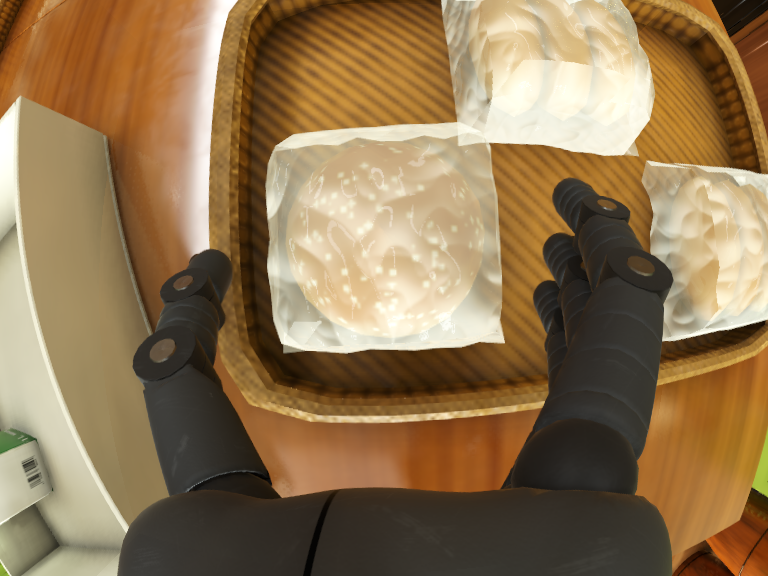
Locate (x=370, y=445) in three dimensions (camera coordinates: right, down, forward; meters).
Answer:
(-0.009, 0.102, 0.221)

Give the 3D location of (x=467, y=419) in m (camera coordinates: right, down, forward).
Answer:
(0.053, 0.084, 0.217)

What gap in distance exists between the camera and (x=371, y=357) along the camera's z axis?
213 millimetres

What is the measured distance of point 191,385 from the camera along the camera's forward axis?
77mm

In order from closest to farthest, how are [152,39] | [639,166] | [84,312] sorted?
[84,312]
[639,166]
[152,39]

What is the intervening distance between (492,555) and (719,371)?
1.079 ft

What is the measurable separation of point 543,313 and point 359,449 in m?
0.152

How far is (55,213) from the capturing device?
156 mm

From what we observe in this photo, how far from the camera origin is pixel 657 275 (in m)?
0.064

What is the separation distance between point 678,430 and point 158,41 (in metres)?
0.546

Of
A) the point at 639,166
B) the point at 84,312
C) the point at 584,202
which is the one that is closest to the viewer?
the point at 584,202

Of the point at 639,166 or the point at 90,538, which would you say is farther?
the point at 90,538

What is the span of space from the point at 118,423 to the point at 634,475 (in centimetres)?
22.9

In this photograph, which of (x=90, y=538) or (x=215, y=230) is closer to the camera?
(x=215, y=230)

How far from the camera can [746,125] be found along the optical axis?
0.168 metres

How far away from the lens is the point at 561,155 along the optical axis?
204mm

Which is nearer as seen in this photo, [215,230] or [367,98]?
[215,230]

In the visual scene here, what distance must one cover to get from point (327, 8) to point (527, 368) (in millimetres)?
285

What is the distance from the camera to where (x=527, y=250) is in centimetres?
20.7

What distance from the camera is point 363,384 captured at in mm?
214

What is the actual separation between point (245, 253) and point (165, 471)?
15.9cm

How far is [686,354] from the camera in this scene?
0.627 ft

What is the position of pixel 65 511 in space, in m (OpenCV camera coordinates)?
(-0.354, 0.248, 0.235)
